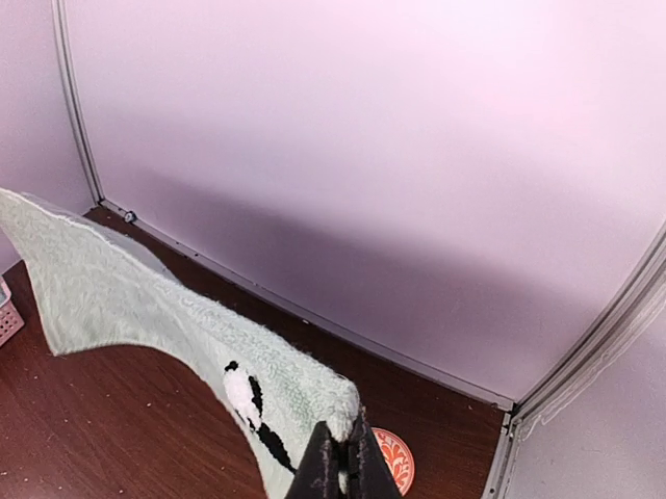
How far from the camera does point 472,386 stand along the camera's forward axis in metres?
0.563

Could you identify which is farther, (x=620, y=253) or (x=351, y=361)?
(x=351, y=361)

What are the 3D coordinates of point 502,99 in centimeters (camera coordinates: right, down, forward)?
(17.0, -15.4, 31.7)

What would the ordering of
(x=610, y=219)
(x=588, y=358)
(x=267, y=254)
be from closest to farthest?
(x=610, y=219), (x=588, y=358), (x=267, y=254)

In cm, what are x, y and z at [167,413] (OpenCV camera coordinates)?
(-26.7, 25.9, 46.4)

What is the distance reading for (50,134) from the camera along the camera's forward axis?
0.675 metres

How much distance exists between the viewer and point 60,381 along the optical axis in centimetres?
45.7

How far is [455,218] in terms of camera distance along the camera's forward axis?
422 mm

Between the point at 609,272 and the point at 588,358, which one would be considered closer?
the point at 609,272

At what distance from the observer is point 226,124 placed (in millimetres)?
513

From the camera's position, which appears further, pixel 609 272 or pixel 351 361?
pixel 351 361

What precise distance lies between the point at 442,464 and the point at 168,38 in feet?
2.642

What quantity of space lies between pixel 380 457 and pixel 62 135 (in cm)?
104.3

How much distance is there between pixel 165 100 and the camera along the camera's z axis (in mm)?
548

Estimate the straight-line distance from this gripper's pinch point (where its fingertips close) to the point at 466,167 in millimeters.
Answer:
352

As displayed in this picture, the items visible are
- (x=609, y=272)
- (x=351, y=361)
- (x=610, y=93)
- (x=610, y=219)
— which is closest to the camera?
(x=610, y=93)

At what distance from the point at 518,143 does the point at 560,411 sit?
40.9 centimetres

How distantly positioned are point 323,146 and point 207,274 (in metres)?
0.400

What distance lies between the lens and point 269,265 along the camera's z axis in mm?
653

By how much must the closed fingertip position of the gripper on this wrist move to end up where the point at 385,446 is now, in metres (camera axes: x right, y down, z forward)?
(0.065, 0.224, 0.345)

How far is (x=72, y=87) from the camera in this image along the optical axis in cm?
66.5

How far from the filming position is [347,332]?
2.068 ft

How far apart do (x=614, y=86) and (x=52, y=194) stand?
117.3cm

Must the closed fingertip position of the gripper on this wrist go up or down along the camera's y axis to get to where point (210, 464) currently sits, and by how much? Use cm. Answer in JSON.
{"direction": "down", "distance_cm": 25.6}

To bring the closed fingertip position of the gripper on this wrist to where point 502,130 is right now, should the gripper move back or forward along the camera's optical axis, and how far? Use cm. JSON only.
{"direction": "forward", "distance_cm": 24.3}

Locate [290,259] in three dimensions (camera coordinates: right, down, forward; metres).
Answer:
(-0.082, 0.021, 0.613)

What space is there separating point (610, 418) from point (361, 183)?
0.444 metres
